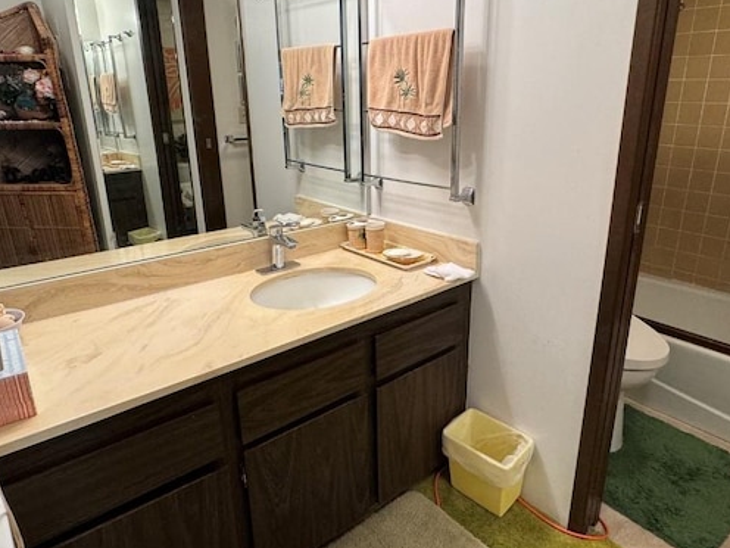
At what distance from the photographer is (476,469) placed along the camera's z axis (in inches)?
62.9

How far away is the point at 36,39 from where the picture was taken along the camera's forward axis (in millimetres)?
1191

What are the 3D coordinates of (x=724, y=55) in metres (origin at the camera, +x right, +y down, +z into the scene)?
(1.80, -1.09, 2.25)

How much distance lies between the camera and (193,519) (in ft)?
3.80

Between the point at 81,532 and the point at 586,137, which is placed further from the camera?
the point at 586,137

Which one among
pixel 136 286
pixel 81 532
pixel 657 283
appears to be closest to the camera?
pixel 81 532

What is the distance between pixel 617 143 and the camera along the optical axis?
115 cm

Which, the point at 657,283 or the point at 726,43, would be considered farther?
the point at 657,283

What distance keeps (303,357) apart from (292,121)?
926 mm

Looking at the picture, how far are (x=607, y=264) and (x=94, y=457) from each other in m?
1.25

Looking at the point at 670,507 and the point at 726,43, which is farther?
the point at 726,43

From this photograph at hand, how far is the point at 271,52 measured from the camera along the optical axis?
166 centimetres

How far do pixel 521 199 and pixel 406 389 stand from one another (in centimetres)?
69

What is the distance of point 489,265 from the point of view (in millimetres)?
1564

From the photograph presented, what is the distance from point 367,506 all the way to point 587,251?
104 cm

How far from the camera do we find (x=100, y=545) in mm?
1035

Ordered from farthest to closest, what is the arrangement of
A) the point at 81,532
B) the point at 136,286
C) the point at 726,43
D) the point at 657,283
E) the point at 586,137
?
the point at 657,283
the point at 726,43
the point at 136,286
the point at 586,137
the point at 81,532

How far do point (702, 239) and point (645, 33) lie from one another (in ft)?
6.34

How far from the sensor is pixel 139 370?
1074 millimetres

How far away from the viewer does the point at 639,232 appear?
123 cm

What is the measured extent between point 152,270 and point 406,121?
2.96ft

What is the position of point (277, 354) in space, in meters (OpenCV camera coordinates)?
(-0.21, 0.19, 1.18)

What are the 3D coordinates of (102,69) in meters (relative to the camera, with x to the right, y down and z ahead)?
(-0.69, -0.54, 1.29)
